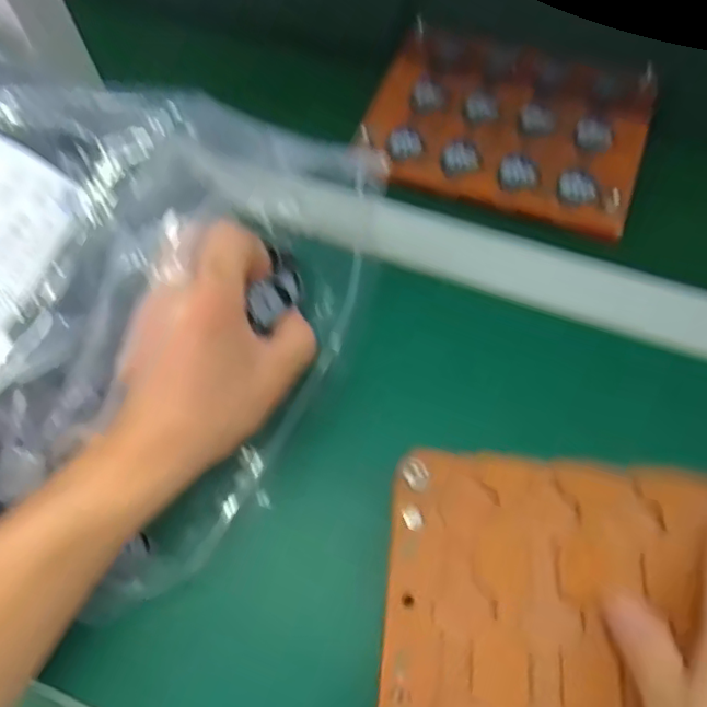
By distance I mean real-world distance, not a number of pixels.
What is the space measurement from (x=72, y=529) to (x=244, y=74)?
0.477m

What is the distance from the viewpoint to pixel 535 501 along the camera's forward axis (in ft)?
1.071

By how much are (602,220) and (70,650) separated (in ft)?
1.270

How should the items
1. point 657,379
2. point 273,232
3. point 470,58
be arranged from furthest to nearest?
point 470,58, point 273,232, point 657,379

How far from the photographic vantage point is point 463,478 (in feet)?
1.091

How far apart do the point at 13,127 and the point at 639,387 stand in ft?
1.167

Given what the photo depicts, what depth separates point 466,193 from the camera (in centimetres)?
43.8

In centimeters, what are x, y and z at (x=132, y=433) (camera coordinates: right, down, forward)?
(-10.1, 3.7, 29.4)

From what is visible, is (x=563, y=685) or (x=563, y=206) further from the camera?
(x=563, y=206)

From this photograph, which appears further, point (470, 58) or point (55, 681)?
point (470, 58)

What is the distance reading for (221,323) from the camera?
11.86 inches

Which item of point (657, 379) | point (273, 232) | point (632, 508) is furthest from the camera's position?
point (273, 232)

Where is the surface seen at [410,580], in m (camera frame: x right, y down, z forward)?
(0.028, 0.111, 0.314)

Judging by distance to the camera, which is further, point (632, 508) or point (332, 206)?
point (332, 206)

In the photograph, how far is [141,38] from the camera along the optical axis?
0.585 m

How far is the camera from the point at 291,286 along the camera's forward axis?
1.306 ft

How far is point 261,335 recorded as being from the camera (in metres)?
0.326

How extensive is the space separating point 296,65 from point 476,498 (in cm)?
47.3

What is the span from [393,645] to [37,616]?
16.0cm

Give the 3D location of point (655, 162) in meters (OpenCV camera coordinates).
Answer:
(0.286, -0.181, 0.610)

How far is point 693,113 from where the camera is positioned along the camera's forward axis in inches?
23.01

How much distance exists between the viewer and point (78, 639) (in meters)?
0.307

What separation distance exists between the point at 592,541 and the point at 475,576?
60 millimetres
